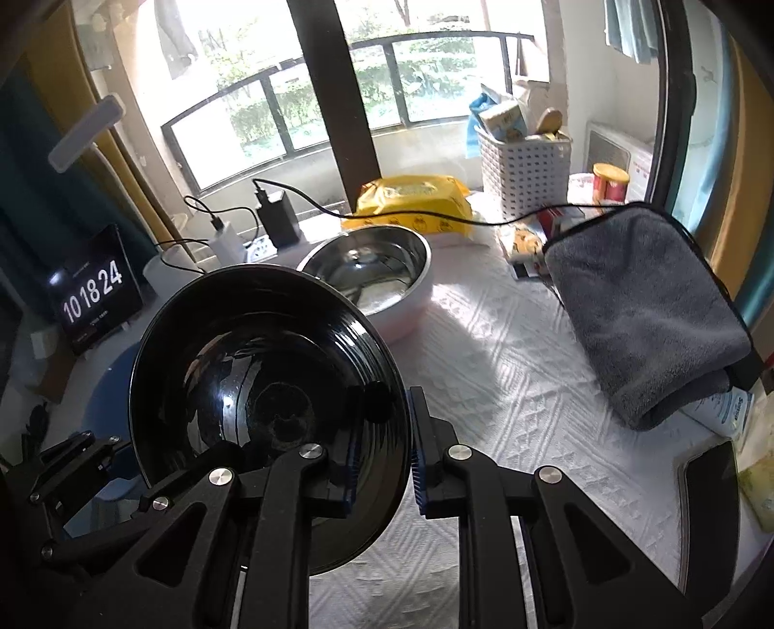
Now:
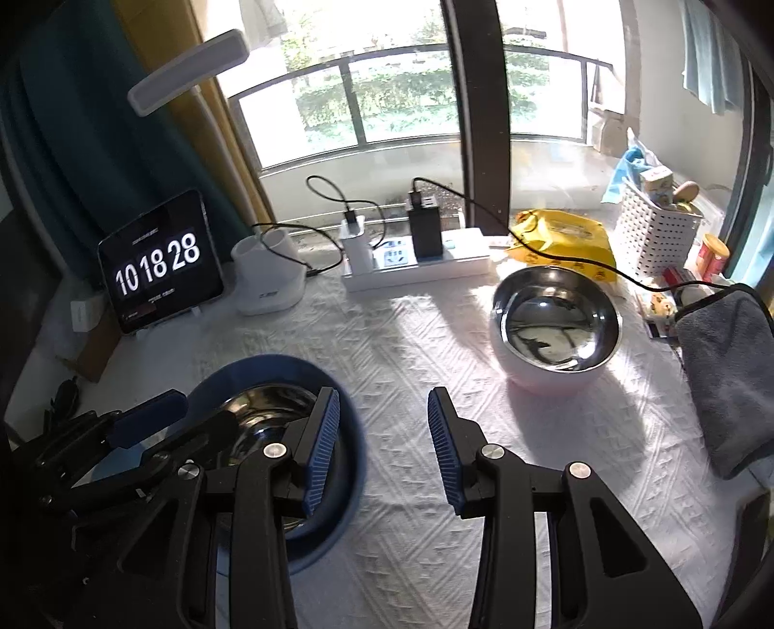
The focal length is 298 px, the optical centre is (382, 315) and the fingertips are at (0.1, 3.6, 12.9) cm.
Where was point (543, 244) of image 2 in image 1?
[375, 209]
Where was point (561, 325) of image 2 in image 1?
[376, 279]
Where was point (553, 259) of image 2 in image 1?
[388, 221]
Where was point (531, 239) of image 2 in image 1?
[363, 207]
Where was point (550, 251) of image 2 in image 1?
[383, 213]
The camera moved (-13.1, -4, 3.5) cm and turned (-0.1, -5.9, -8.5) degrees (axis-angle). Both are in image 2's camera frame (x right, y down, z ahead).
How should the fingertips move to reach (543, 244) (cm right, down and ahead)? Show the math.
Match in image 1: (375, 209)
Lens distortion: too large to triangulate
Depth by eye: about 28.4 cm
Right of the camera: about 17.4 cm
Down from the camera: about -7.7 cm
Offset = (right, down, depth) - fingertips = (17.4, -7.7, 28.4) - (0.1, 3.6, 12.9) = (17.3, -11.3, 15.5) cm
Between the fingers? no
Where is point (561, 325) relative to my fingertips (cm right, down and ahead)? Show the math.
Match in image 1: (376, 279)
Lens distortion: too large to triangulate
Depth by eye: about 22.9 cm
Right of the camera: about 15.8 cm
Down from the camera: about 0.8 cm
Offset = (right, down, depth) - fingertips = (15.8, 0.8, 22.9) - (0.1, 3.6, 12.9) = (15.7, -2.8, 10.0) cm
Between the fingers? no
